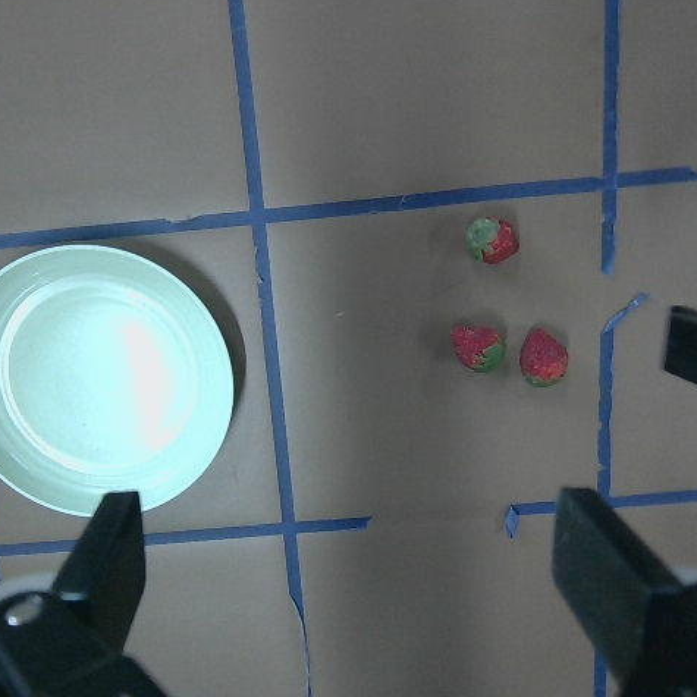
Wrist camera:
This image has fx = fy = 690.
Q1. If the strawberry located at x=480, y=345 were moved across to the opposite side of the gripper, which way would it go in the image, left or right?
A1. left

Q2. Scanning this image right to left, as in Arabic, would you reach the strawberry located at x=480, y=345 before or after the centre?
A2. before

